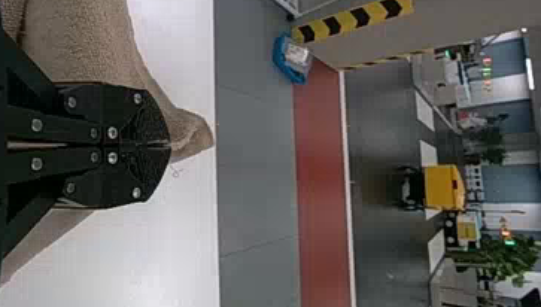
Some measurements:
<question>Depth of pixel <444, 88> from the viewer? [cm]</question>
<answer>717 centimeters</answer>
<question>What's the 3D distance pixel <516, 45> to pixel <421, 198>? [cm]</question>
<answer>1123 centimeters</answer>
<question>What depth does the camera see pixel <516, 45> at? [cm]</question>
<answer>1155 centimeters</answer>
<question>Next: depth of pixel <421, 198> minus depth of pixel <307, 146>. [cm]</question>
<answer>189 centimeters</answer>
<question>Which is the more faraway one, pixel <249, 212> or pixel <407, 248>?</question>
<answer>Pixel <407, 248></answer>
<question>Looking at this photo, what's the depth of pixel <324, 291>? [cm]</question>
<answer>235 centimeters</answer>
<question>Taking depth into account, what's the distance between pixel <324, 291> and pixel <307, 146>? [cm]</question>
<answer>105 centimeters</answer>
